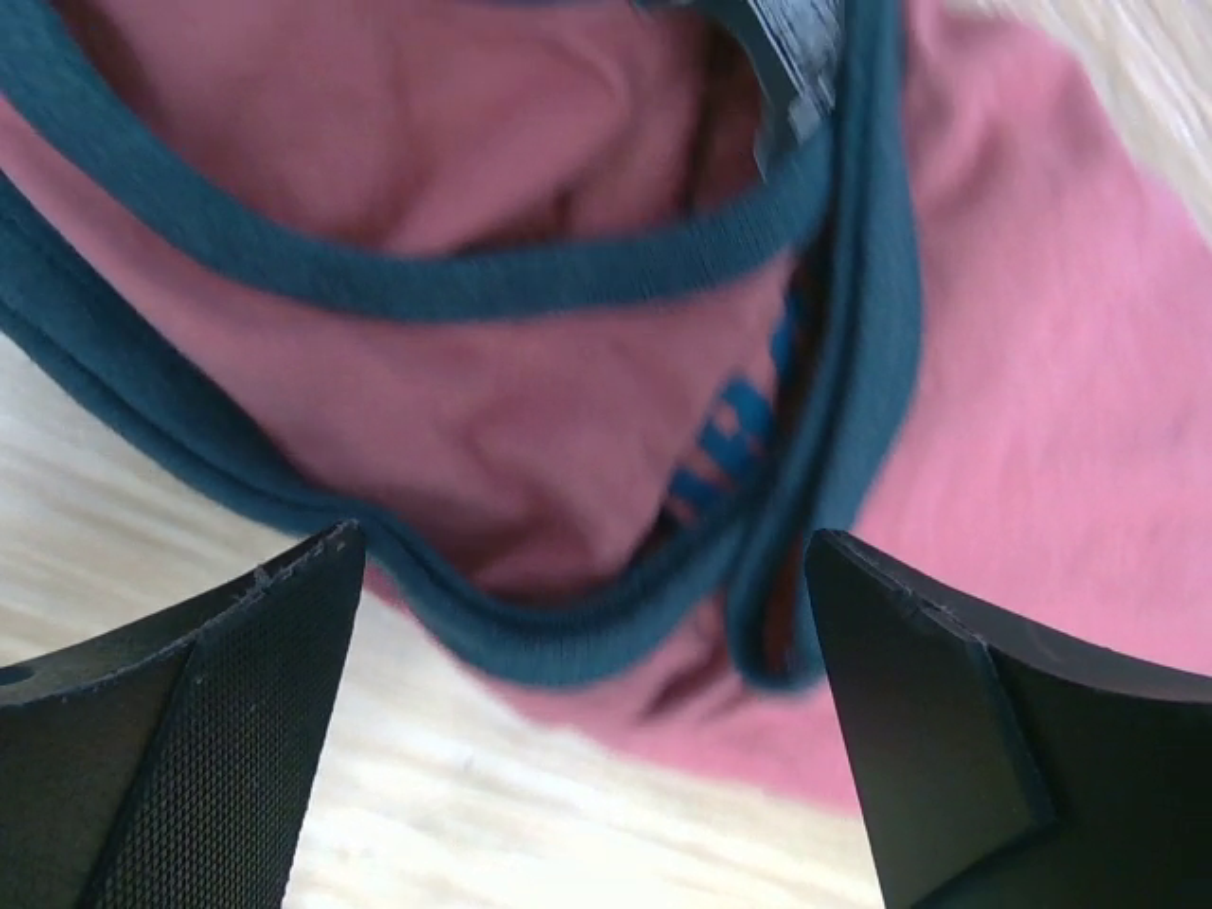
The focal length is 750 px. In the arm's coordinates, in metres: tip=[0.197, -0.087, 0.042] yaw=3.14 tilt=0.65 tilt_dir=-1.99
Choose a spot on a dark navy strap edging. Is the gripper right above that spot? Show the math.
Dark navy strap edging: at (52, 84)
Where the gripper would land: (570, 522)
Error right in the picture ≈ -0.086 m
Error up in the picture ≈ 0.085 m
Picture right, in the arm's axes = (cos(yaw), sin(yaw)) = (cos(3.14), sin(3.14)) = (-1.000, 0.002)
Picture up, in the arm's axes = (-sin(yaw), cos(yaw)) = (-0.002, -1.000)
Move = error right × picture right + error up × picture up = -0.086 × (-1.000, 0.002) + 0.085 × (-0.002, -1.000) = (0.086, -0.085) m
New position = tip + move = (0.197, -0.087) + (0.086, -0.085) = (0.283, -0.172) m
Length of the move = √(0.086² + (-0.085)²) = 0.121 m
Lined up (within 0.02 m)? 0.121 ≥ 0.02, so no
